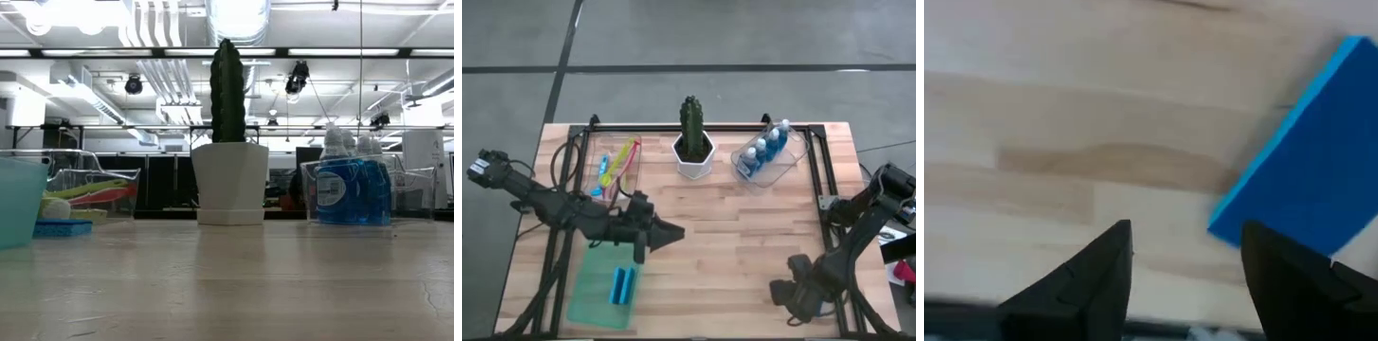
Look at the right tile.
The gripper's remaining advance to be level with the nearby sponge @ (1357, 140) is five centimetres.
With respect to the fingers, the nearby sponge @ (1357, 140) is located on the right.
